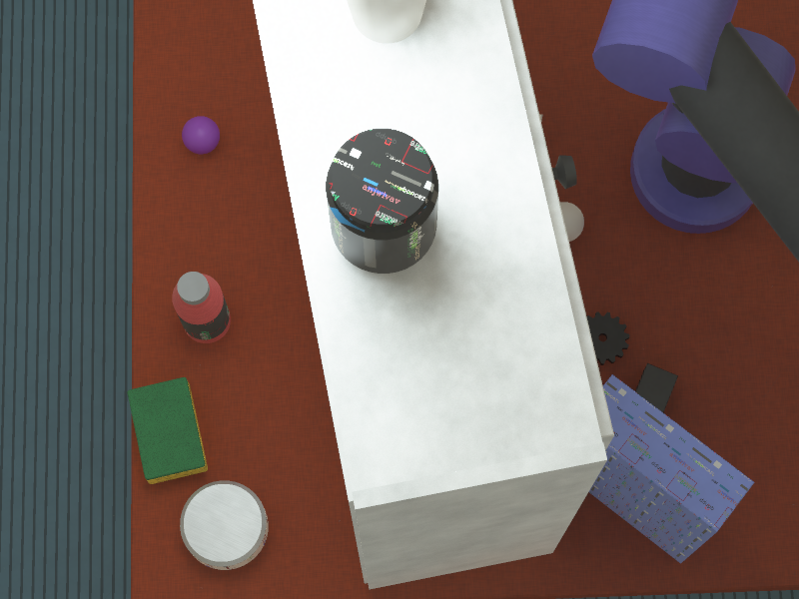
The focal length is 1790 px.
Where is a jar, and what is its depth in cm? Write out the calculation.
Location: (383, 201)
Opposite edges: (327, 200), (437, 200)
Size in pixels = 437 - 327 = 110 px
Physical size ≈ 7.8 cm
Depth = focal length · physical size / size in pixels = 1790 · 7.8 / 110 = 126.9 cm
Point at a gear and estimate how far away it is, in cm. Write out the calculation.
Location: (611, 335)
Opposite edges: (605, 314), (615, 356)
Size in pixels = √((615 - 605)² + (356 - 314)²) = 43 px
Physical size ≈ 4.5 cm
Depth = focal length · physical size / size in pixels = 1790 · 4.5 / 43 = 187.3 cm
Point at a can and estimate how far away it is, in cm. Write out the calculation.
Location: (224, 525)
Opposite edges: (193, 493), (255, 556)
Size in pixels = √((255 - 193)² + (556 - 493)²) = 88 px
Physical size ≈ 8.7 cm
Depth = focal length · physical size / size in pixels = 1790 · 8.7 / 88 = 177.0 cm
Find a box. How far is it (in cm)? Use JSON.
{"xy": [664, 476], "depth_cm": 158.1}
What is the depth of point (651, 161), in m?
1.86
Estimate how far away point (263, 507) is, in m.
1.76
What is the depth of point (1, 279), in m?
2.79
